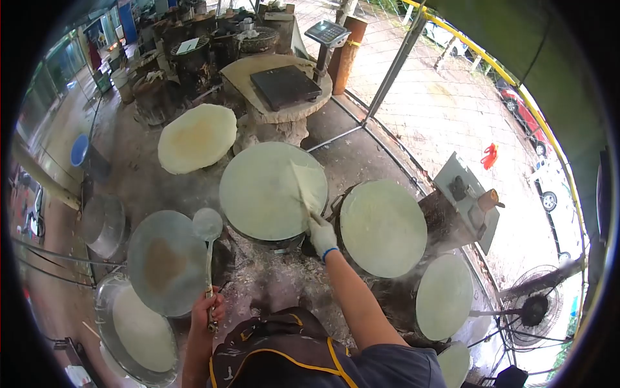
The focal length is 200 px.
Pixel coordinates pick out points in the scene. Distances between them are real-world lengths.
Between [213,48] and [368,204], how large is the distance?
89.39 inches

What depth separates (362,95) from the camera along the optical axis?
257.9 cm

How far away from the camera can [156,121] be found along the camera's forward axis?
4.865 ft

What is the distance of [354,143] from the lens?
1.944 metres

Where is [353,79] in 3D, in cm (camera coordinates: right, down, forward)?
(69.9, -197.1, 284.8)

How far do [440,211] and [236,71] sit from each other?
1.557 metres

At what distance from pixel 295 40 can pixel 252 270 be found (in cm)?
264.0

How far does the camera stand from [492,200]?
699 mm

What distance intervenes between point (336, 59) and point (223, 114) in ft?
6.293

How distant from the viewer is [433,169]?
2.169 m

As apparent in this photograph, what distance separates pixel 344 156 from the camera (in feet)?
6.040

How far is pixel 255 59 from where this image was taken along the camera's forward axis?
48.66 inches

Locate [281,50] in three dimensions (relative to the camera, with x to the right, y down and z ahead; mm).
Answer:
(-371, -1818, 1954)

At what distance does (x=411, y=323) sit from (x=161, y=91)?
2.388m

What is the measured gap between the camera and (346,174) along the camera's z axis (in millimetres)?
1780

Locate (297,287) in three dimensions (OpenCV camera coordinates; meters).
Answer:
(-0.103, 0.645, 1.311)

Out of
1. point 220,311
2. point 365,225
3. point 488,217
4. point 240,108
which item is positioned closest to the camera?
point 220,311

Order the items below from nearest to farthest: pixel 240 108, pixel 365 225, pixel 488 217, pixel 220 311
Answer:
pixel 220 311, pixel 365 225, pixel 488 217, pixel 240 108

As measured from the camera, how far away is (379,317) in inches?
12.44

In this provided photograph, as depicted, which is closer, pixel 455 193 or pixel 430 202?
pixel 455 193

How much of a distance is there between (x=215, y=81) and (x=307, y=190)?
1.896 meters

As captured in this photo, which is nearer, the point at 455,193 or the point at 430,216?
the point at 455,193
